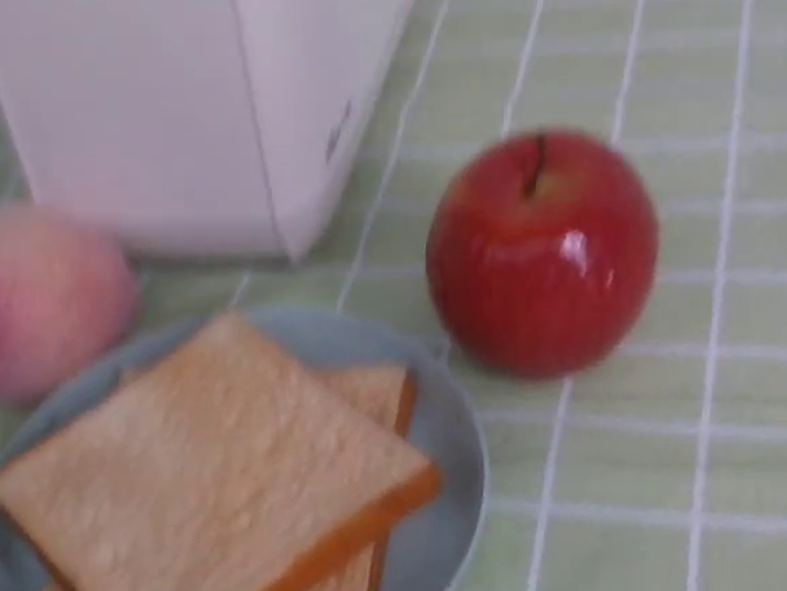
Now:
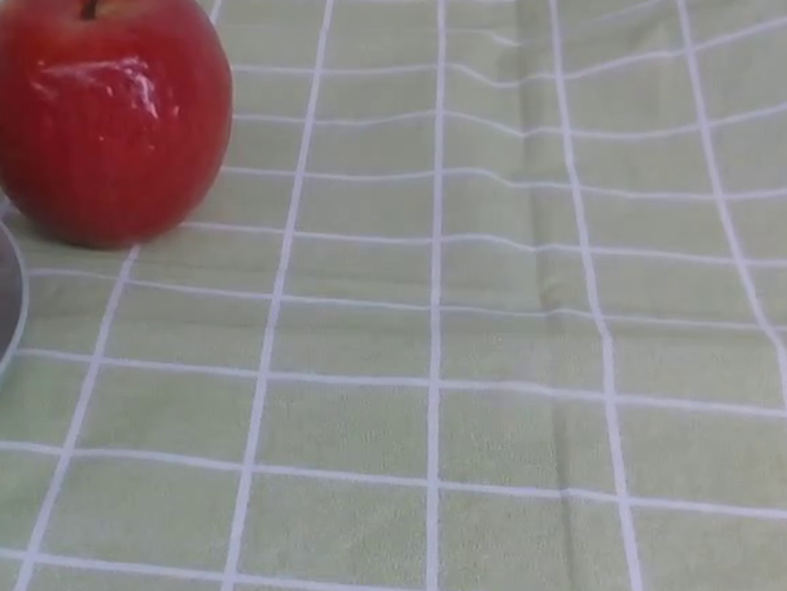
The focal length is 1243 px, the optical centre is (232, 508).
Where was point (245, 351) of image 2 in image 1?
[678, 494]
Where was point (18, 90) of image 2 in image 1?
[468, 265]
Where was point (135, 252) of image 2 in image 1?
[568, 384]
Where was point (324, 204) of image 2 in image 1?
[746, 311]
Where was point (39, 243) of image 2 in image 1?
[482, 379]
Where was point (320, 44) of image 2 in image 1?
[732, 106]
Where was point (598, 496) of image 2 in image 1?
out of view
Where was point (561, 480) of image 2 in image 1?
out of view
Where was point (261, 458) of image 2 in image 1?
out of view
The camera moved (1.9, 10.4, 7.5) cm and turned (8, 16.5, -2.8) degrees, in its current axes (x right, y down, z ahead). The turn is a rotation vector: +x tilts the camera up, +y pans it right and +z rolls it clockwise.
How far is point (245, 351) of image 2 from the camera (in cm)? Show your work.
Same point in image 1: (678, 494)
Lens distortion: small
With the camera's turn undone = (678, 494) rotated by (-8, -16.5, 2.8) degrees = (300, 678)
Disparity in y = 678 − 351 = 327 px
Pixels from centre = 678 − 508 = 170 px
Depth = (focal length × move down − pixels from centre × move ahead) ÷ disparity = (1243 × 10.4 − 170 × 7.5) ÷ 327 = (12927.2 − 1275) ÷ 327 = 11652.2 ÷ 327 = 35.6 cm
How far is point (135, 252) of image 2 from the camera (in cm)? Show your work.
Same point in image 1: (568, 384)
Lens distortion: small
With the camera's turn undone = (568, 384) rotated by (-8, -16.5, 2.8) degrees = (202, 568)
Disparity in y = 568 − 252 = 316 px
Pixels from centre = 568 − 508 = 60 px
Depth = (focal length × move down − pixels from centre × move ahead) ÷ disparity = (1243 × 10.4 − 60 × 7.5) ÷ 316 = (12927.2 − 450) ÷ 316 = 12477.2 ÷ 316 = 39.5 cm
